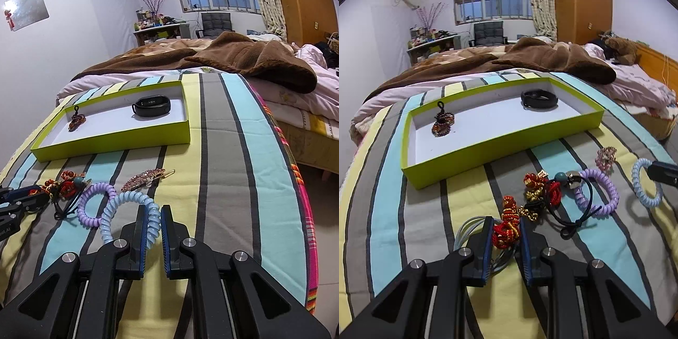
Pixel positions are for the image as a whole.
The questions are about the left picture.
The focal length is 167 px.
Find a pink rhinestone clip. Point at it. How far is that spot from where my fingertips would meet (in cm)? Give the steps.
Where the fingertips would meet: pixel (153, 214), depth ~ 12.9 cm
Pink rhinestone clip: pixel (145, 176), depth ~ 18.6 cm
Ahead = object depth - fingertip depth = 18.6 - 12.9 = 5.7 cm
Right of the fingertips ~ -0.9 cm
Down from the fingertips ~ -2.8 cm
Total distance = sqrt(ahead**2 + right**2 + down**2) = sqrt(5.7**2 + (-0.9)**2 + (-2.8)**2) = 6.4 cm
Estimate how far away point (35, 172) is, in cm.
25.1
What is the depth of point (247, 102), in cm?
23.8
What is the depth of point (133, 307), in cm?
9.7
